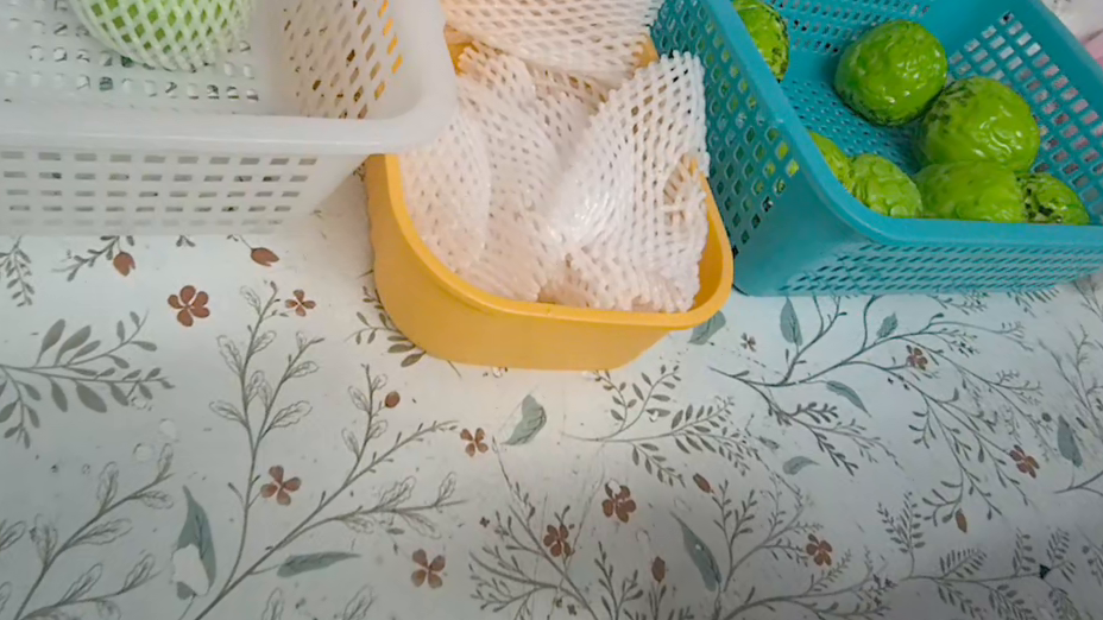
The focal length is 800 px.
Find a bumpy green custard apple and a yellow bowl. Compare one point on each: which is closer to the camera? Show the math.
Bumpy green custard apple: at (892, 74), depth: about 57.0 cm
Yellow bowl: at (472, 327), depth: about 31.3 cm
Depths: 31.3 < 57.0
Closer to the camera: yellow bowl
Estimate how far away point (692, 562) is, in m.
0.335
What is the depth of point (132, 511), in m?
0.271
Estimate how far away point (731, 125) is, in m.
0.421
